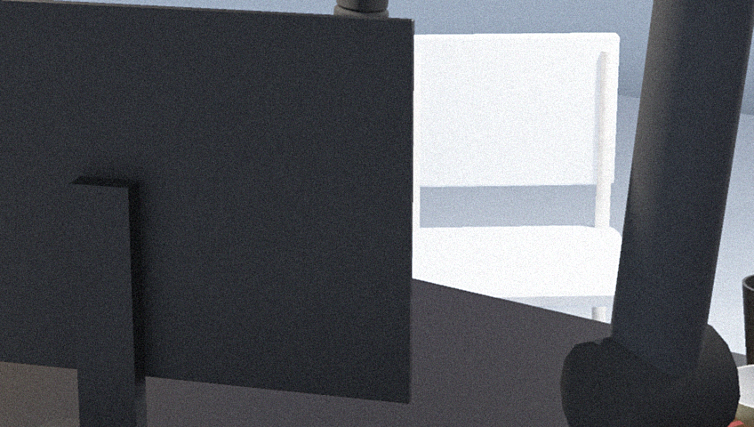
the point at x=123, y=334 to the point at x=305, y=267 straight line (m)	0.2
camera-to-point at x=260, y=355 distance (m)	1.7
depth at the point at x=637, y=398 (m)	1.5
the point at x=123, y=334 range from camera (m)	1.7
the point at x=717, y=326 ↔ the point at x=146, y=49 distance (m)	3.2
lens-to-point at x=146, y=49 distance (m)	1.6
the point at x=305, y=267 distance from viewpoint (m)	1.6
